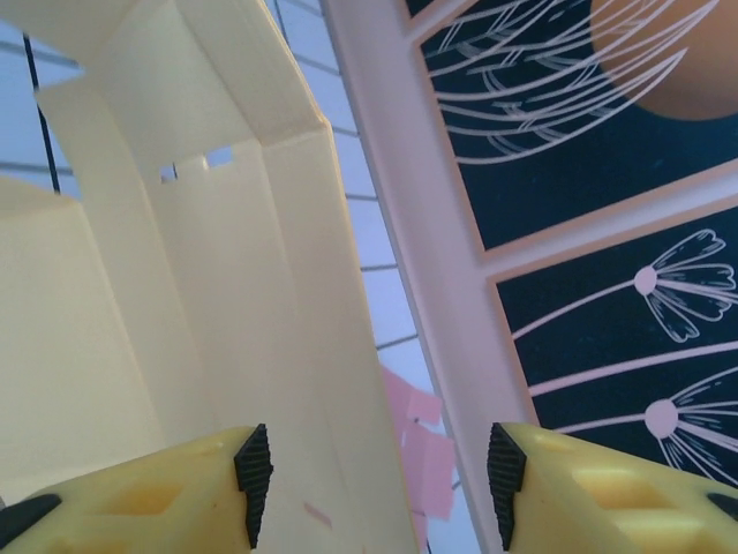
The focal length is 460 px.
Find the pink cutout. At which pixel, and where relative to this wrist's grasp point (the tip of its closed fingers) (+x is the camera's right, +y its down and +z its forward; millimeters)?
[426, 456], offset (68, 179, 464)

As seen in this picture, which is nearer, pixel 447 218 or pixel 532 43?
pixel 532 43

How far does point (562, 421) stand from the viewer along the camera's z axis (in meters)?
0.551

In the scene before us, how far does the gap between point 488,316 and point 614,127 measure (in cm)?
26.4

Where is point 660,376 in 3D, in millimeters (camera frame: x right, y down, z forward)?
(312, 102, 483)

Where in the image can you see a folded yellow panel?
(232,290)

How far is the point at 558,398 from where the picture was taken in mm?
552

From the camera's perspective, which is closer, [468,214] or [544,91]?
[544,91]

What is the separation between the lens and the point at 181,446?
80mm

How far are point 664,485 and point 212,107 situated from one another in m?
0.140

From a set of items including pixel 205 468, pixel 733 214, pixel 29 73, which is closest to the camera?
pixel 205 468

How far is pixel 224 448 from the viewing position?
78mm

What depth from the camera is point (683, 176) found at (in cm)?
45.8

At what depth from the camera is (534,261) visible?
1.833 feet

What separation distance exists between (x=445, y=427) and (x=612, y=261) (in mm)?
303

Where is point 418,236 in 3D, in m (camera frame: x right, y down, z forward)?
(0.071, -0.066, 0.660)

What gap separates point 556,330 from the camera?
54.8 cm

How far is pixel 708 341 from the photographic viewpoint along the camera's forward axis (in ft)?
1.491

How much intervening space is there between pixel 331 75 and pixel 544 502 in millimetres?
678
